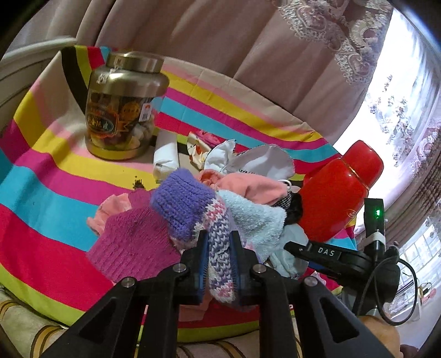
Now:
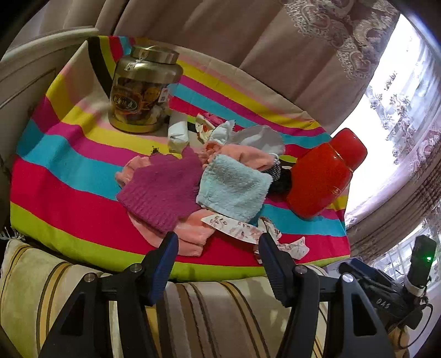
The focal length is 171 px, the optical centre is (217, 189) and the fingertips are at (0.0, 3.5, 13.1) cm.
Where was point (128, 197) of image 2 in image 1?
[100, 257]
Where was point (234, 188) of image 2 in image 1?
[240, 232]
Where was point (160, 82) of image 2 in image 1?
[141, 96]
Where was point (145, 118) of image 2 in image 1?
[125, 141]
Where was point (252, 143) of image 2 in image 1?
[256, 167]
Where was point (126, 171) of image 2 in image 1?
[99, 216]
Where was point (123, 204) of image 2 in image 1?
[95, 268]
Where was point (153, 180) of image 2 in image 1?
[132, 232]
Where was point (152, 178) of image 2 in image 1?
[130, 229]
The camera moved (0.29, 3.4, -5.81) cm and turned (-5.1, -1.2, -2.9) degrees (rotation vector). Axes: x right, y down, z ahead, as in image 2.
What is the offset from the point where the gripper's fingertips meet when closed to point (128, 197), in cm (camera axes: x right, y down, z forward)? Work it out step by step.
In image 1: (100, 257)
Lens distortion: too large to triangulate
Depth by eye ≈ 17.6 cm
Right of the camera ≈ -10.2 cm
Down from the camera ≈ 0.9 cm
Offset = (right, down, depth) − fingertips = (-10.2, 0.9, 17.6) − (0.0, 3.5, 13.1) = (-10.2, -2.6, 4.5) cm
Between the fingers? no
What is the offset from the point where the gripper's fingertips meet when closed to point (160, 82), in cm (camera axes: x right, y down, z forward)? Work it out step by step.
In image 1: (141, 96)
Lens distortion: too large to triangulate
Depth by eye ≈ 23.9 cm
Right of the camera ≈ -9.8 cm
Down from the camera ≈ -18.4 cm
Offset = (right, down, depth) − fingertips = (-9.8, -18.4, 23.9) − (0.0, 3.5, 13.1) = (-9.8, -21.9, 10.8) cm
Between the fingers? no
